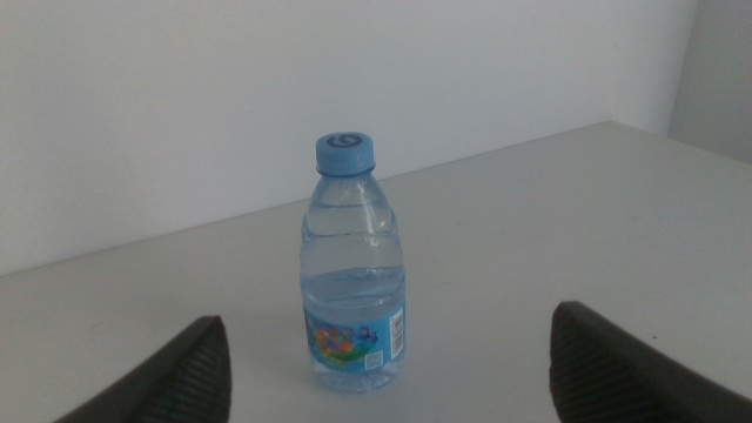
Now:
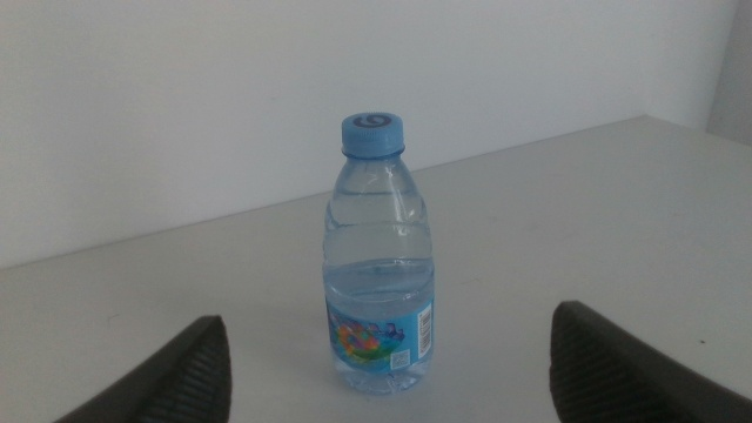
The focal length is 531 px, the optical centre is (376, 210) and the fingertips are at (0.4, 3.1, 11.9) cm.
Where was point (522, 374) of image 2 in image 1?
[490, 371]
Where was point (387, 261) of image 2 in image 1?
[360, 270]
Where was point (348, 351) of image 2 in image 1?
[325, 354]
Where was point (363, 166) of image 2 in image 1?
[337, 183]
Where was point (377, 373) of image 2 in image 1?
[353, 373]
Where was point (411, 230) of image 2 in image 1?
[382, 241]
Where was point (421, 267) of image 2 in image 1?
[392, 274]
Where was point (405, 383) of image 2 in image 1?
[380, 382]
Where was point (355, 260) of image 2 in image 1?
[330, 269]
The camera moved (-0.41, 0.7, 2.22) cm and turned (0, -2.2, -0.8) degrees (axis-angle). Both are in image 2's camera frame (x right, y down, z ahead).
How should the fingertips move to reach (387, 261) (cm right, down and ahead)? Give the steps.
In image 1: (360, 270)
Lens distortion: small
Corrected for the turn = (360, 270) rotated by (0, 2.2, 0.8) degrees = (380, 270)
Shift in y = 270 − 261 = 9 px, too small to triangulate
Depth by eye ≈ 29.4 cm
Right of the camera = (x − centre x) × depth / focal length = (387 − 376) × 29.4 / 531 = 0.6 cm
Down from the camera = (y − centre y) × depth / focal length = (261 − 210) × 29.4 / 531 = 2.8 cm
From the fingertips = (right, down, depth) − fingertips = (0.6, 2.8, 29.4) − (0.4, 3.1, 11.9) = (0.2, -0.3, 17.5) cm
Between the fingers? no
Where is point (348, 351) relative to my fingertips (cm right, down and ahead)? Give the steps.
In image 1: (325, 354)
Lens distortion: small
Corrected for the turn = (325, 354) rotated by (0, 2.2, 0.8) degrees = (344, 353)
Shift in x = 344 − 348 = -4 px, too small to triangulate
Depth by eye ≈ 32.4 cm
Right of the camera = (x − centre x) × depth / focal length = (348 − 376) × 32.4 / 531 = -1.7 cm
Down from the camera = (y − centre y) × depth / focal length = (351 − 210) × 32.4 / 531 = 8.6 cm
From the fingertips = (right, down, depth) − fingertips = (-1.7, 8.6, 32.4) − (0.4, 3.1, 11.9) = (-2.1, 5.5, 20.5) cm
Between the fingers? no
